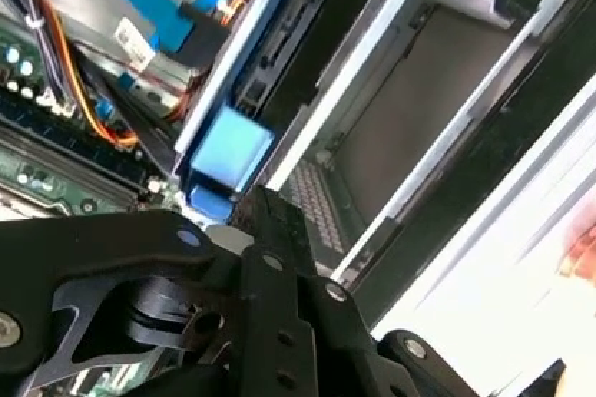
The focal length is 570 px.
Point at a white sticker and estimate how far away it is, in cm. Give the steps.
Location: (141, 53)
Endpoints: (119, 25), (148, 63)
Size in pixels = sqrt((148 - 119)^2 + (63 - 25)^2) = 48 px
True size ≈ 2.5 cm
Depth = focal length * true size / size in pixels = 570 * 2.5 / 48 = 29.7 cm
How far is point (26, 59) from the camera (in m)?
0.328
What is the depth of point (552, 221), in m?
0.403
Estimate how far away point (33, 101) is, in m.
0.337
